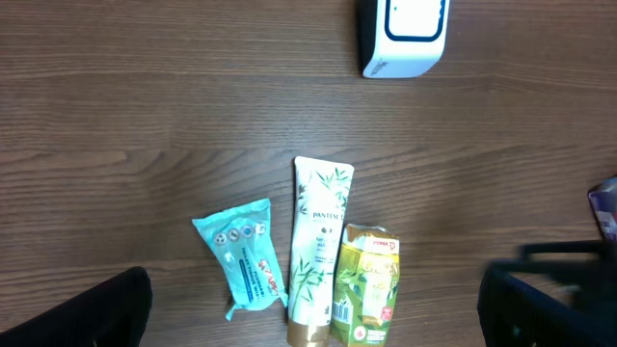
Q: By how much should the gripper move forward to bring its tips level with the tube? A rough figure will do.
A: 10 inches
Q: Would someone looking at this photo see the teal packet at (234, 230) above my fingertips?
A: yes
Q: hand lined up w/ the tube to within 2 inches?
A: no
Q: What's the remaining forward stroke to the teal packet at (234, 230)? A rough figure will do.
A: 8 inches
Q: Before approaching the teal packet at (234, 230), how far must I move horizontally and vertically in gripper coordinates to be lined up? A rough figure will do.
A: left: 3 inches, down: 5 inches
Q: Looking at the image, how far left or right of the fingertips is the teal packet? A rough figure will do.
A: left: 3 inches
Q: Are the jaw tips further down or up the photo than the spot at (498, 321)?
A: up
